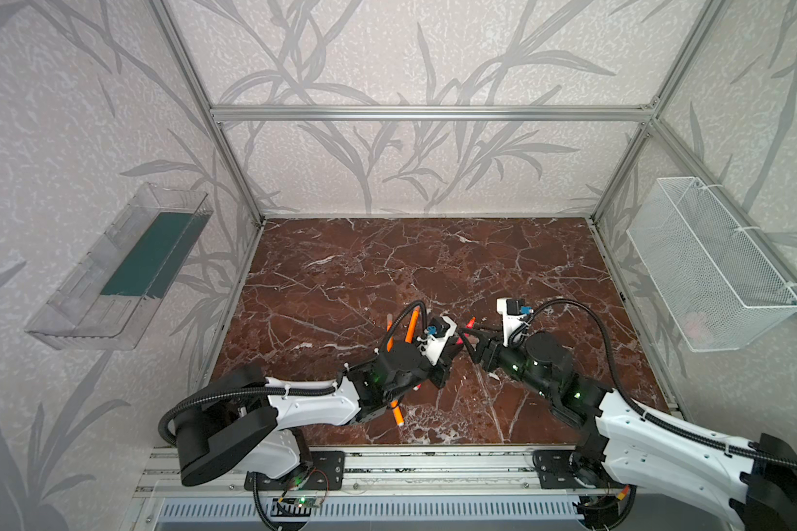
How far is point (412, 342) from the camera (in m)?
0.661
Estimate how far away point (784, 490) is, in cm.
45.0
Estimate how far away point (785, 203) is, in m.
0.657
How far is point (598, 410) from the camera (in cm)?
56.1
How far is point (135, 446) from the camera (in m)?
0.733
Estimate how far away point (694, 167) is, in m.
0.828
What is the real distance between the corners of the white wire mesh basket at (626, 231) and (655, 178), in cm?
16.6
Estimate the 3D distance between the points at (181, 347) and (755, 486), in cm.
108.0
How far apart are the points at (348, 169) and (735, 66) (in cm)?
97.3
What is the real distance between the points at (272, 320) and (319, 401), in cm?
52.1
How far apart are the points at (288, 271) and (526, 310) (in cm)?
73.2
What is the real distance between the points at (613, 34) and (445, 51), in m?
0.396
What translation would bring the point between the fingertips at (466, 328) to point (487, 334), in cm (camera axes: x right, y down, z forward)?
2.9, -0.7, -8.3
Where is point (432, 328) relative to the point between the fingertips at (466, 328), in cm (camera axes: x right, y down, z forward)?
-8.0, -2.4, -11.0
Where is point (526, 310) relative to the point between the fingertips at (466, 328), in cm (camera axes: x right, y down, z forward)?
9.9, -5.7, -9.8
